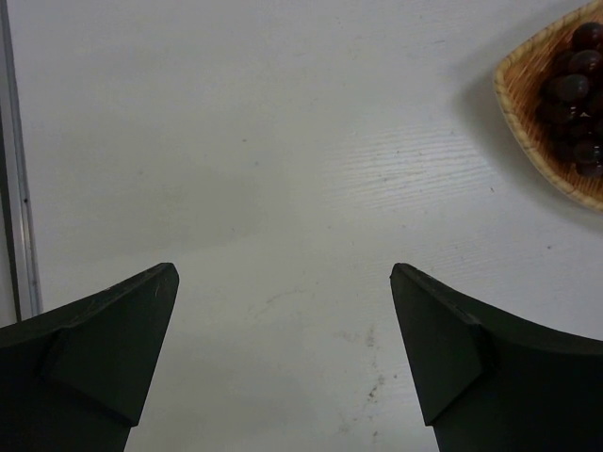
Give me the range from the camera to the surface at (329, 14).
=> about 345 mm
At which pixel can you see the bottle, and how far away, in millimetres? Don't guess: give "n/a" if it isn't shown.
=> n/a
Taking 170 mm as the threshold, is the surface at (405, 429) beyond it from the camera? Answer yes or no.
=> yes
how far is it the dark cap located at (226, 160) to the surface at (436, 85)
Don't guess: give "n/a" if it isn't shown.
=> n/a
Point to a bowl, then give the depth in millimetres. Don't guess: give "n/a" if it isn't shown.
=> (524, 113), 319 mm
